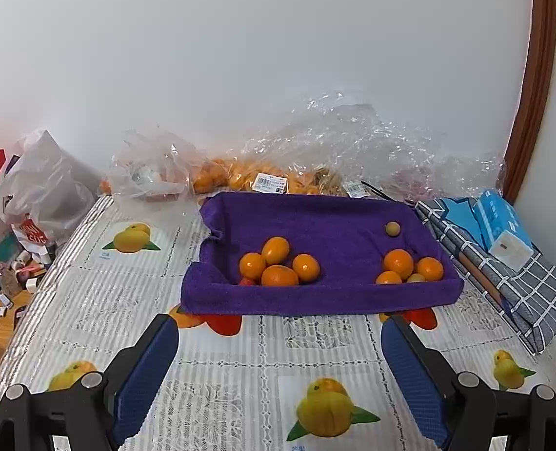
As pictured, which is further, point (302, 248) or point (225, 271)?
point (302, 248)

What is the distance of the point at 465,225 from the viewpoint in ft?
1.526

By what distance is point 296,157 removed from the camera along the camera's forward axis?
1.881ft

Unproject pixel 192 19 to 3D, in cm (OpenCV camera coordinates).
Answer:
(-16.2, -39.6, 45.7)

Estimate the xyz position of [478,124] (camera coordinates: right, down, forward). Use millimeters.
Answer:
(494, -256, 593)

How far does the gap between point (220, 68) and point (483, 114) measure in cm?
62.0

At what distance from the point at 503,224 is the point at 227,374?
0.474m

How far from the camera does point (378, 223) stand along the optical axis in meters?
0.495

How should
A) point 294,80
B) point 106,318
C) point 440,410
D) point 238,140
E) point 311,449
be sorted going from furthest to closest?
point 238,140
point 294,80
point 106,318
point 311,449
point 440,410

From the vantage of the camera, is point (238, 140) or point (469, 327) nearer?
point (469, 327)

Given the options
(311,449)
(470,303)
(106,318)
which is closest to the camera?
(311,449)

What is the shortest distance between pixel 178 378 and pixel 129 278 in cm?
15.7

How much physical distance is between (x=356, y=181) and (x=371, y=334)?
0.316m

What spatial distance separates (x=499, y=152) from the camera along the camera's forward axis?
632 millimetres

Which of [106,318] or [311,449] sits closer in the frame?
[311,449]

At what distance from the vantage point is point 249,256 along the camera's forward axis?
355 mm

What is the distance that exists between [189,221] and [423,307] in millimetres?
365

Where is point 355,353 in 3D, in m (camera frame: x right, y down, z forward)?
(0.082, 0.136, 0.290)

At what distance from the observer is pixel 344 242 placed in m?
0.447

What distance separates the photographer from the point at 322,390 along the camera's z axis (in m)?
0.251

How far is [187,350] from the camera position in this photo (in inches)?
10.78

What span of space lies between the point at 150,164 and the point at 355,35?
452mm

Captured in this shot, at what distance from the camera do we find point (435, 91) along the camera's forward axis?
0.554 m
